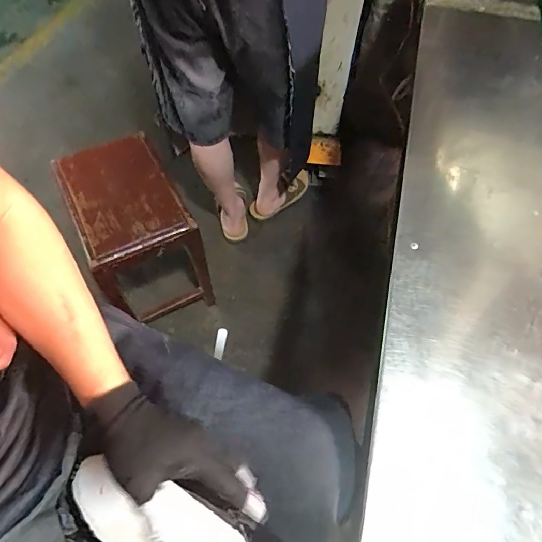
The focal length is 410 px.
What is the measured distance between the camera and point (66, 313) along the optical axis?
0.377m

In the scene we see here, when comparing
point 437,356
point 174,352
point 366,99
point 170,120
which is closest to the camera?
point 437,356

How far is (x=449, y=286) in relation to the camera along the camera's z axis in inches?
19.41

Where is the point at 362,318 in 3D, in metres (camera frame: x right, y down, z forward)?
(0.287, 0.148, 1.286)

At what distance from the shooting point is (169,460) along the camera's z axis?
348 mm

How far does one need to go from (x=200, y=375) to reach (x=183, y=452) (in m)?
0.115

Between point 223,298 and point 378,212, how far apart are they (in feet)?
2.056

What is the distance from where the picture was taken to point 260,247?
1430 millimetres

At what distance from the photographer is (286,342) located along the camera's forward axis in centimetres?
125.6

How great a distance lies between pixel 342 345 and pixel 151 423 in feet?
3.071

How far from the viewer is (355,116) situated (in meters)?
1.585

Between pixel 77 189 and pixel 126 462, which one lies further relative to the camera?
pixel 77 189

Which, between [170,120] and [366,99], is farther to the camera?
[366,99]

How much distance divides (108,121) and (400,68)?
4.812 ft

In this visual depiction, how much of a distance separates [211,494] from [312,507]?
9.7 centimetres

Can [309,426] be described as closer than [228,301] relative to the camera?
Yes

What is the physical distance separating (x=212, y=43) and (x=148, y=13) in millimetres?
134

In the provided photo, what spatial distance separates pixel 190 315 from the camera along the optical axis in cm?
124.3

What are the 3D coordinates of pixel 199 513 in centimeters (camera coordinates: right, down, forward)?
(-6.2, 20.9, 35.4)

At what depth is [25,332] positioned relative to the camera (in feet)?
1.238

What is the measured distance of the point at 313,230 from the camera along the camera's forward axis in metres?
1.471

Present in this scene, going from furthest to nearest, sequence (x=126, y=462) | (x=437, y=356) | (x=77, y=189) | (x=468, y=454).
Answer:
(x=77, y=189) → (x=437, y=356) → (x=468, y=454) → (x=126, y=462)

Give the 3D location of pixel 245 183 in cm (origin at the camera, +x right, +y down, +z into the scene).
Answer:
(-8.6, -29.5, 138.6)
